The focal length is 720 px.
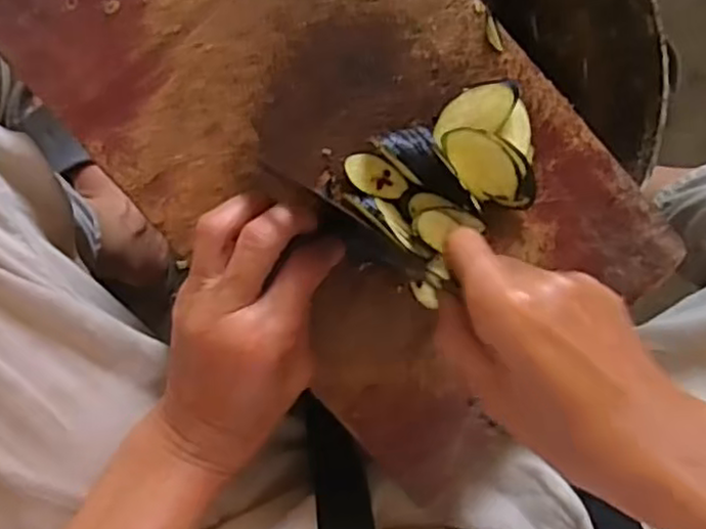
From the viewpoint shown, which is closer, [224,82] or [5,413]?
[5,413]

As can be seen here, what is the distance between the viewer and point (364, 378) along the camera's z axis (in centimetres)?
41.0

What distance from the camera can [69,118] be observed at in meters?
0.36

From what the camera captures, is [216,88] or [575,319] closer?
[575,319]

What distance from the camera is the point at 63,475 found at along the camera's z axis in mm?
356

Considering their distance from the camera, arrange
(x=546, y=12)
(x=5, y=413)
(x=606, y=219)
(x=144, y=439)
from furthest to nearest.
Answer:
1. (x=546, y=12)
2. (x=606, y=219)
3. (x=144, y=439)
4. (x=5, y=413)

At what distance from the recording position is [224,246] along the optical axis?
341 mm

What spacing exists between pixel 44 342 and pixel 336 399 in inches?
6.08

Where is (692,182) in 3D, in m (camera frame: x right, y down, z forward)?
(0.261, -0.066, 0.558)

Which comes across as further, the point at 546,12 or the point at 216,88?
the point at 546,12

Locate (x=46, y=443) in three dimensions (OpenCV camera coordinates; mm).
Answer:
(-144, 82, 348)

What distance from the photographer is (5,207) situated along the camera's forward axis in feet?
1.15

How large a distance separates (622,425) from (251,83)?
0.24 metres

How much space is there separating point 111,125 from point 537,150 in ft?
0.76

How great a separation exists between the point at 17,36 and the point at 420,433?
300 mm

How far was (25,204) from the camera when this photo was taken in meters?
0.39

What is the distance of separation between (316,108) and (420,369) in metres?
0.15

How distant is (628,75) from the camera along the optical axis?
44.7 centimetres

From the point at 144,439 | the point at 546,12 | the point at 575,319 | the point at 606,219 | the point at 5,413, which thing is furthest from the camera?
the point at 546,12

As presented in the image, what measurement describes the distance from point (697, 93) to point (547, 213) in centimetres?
46.3

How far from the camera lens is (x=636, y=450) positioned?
0.29m

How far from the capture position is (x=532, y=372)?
300 millimetres

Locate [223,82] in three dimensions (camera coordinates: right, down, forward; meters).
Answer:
(-0.069, -0.097, 0.373)
